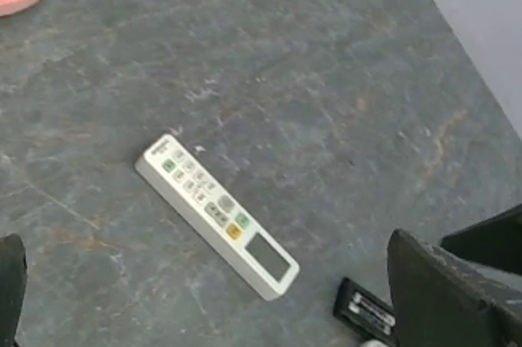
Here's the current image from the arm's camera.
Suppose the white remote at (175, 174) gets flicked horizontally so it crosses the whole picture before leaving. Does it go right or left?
right
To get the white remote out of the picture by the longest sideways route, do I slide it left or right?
right
